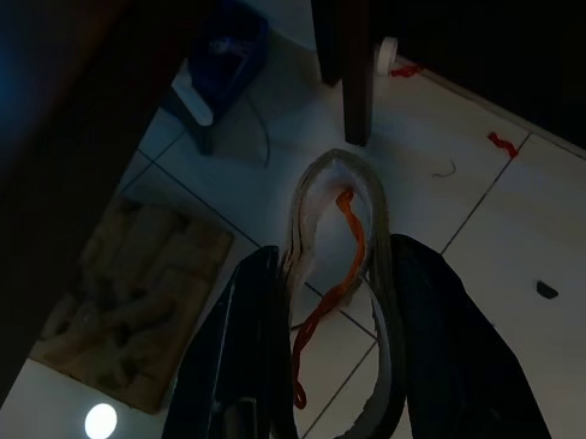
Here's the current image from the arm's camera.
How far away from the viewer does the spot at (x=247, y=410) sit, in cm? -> Approximately 6.9cm.
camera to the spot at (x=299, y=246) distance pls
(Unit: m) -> It's roughly 0.108m from the lens.
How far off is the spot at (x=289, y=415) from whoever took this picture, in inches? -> Somewhere near 3.6in.
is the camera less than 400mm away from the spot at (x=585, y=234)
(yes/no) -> no
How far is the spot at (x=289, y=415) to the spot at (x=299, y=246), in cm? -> That's roughly 3.4cm.
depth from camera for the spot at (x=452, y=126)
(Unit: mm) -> It's 976mm away.
